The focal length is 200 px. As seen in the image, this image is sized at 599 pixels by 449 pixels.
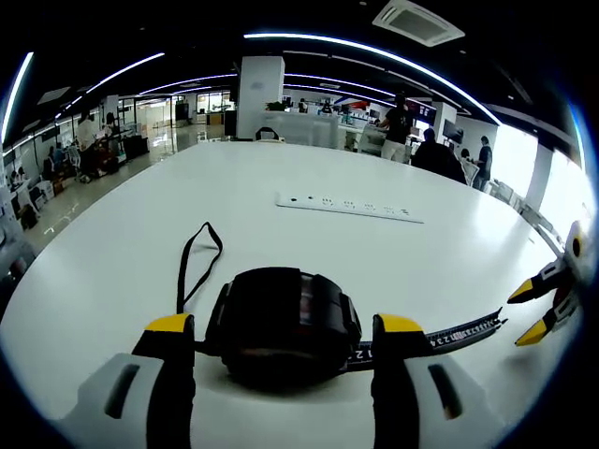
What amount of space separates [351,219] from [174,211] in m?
0.296

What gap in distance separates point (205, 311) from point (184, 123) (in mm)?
6399

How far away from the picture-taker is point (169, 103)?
165.88 inches

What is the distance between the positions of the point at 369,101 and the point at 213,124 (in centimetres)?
478.0

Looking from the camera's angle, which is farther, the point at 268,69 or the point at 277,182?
the point at 268,69

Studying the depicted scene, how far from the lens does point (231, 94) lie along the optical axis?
4.485m

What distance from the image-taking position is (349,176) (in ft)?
1.672

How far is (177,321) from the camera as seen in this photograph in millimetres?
83

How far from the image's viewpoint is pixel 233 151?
658 mm

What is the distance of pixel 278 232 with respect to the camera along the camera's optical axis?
0.265 meters

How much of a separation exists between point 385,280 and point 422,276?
0.063m

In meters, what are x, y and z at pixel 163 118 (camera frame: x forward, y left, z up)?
(4.249, 3.836, 3.205)

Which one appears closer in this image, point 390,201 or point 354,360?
point 354,360

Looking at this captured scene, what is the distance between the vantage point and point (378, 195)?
418 millimetres

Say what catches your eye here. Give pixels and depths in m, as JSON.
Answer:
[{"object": "tape measure", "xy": [285, 323], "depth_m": 0.071}, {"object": "white desk", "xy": [309, 242], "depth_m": 0.253}]

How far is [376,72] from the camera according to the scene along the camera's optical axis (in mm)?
3776

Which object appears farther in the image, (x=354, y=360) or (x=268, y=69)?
(x=268, y=69)

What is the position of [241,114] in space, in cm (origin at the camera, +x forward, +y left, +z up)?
(445.6, 136.2, 293.8)
